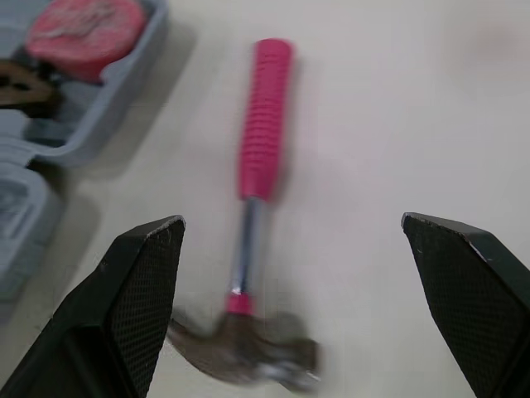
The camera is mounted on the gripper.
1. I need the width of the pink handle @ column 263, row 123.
2.0 cm
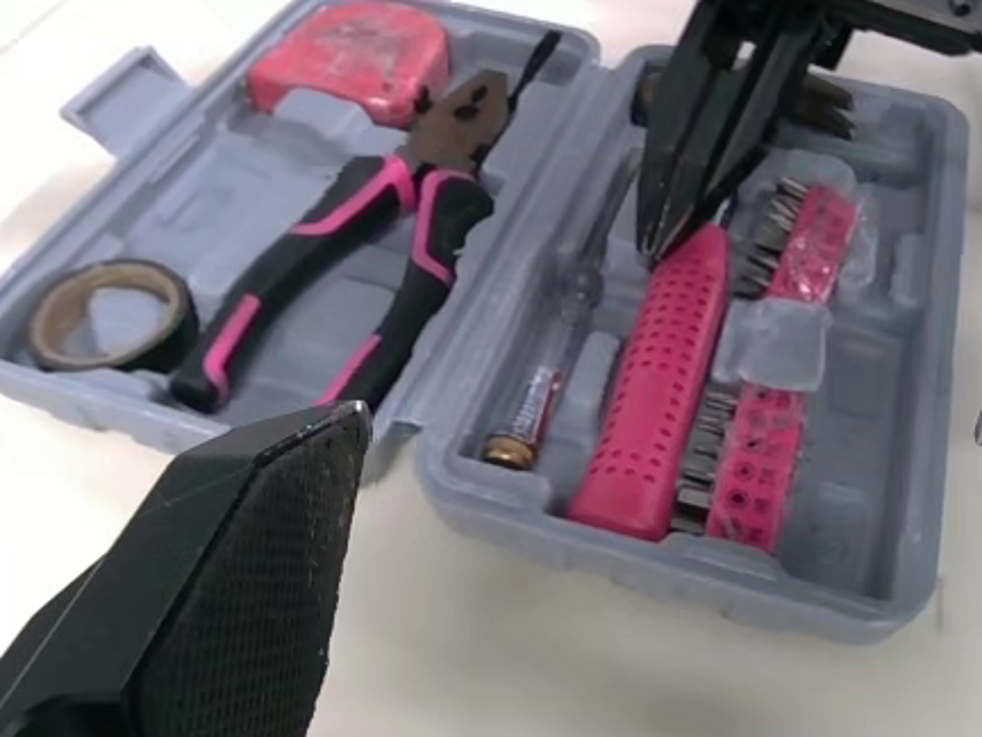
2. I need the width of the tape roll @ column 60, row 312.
4.3 cm
